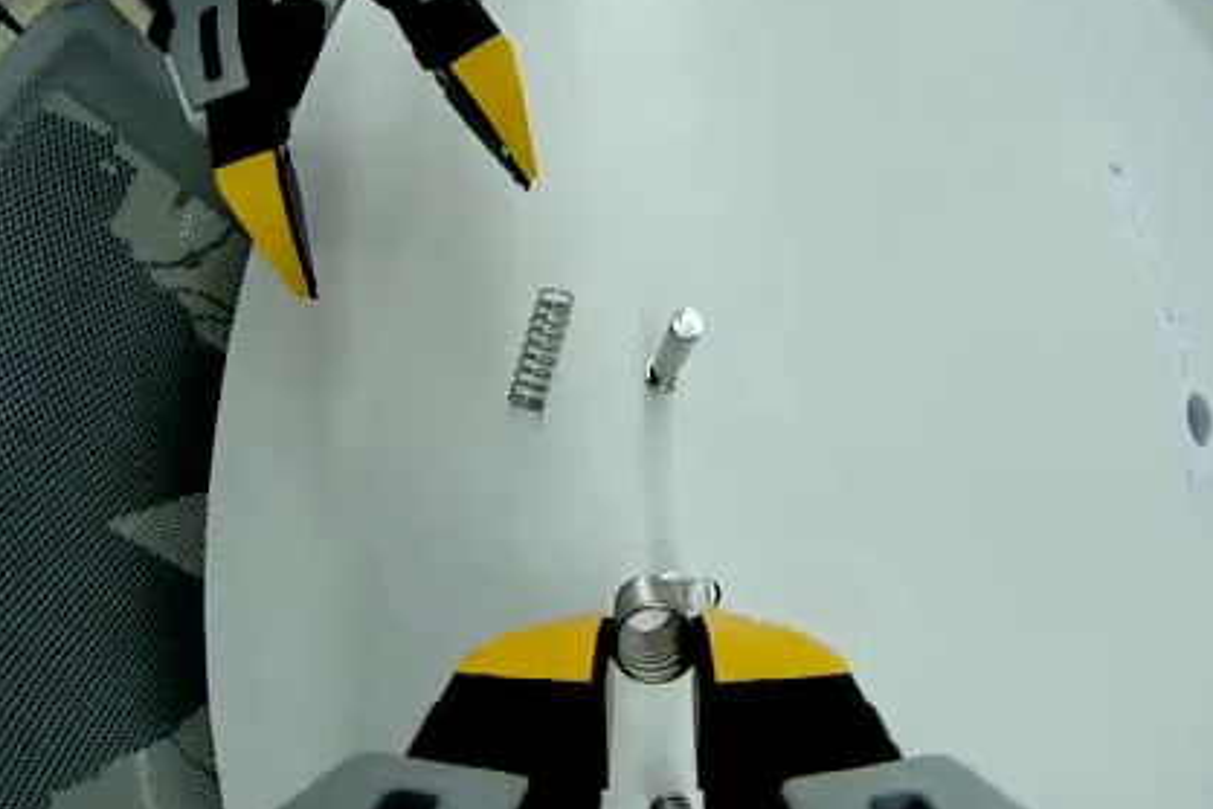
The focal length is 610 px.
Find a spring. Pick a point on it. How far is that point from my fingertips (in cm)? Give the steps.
Where the fingertips would meet: pixel (672, 606), depth ≈ 12.5 cm
Spring: pixel (538, 358), depth ≈ 25.8 cm
Forward = object depth − fingertip depth = 25.8 − 12.5 = 13.3 cm
Right of the fingertips ≈ -5.3 cm
Down from the fingertips ≈ -4.9 cm
Distance = √(forward² + right² + down²) = √(13.3² + (-5.3)² + (-4.9)²) = 15.1 cm
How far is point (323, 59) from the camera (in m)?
0.317
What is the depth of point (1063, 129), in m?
0.390
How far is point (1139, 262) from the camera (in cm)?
34.8
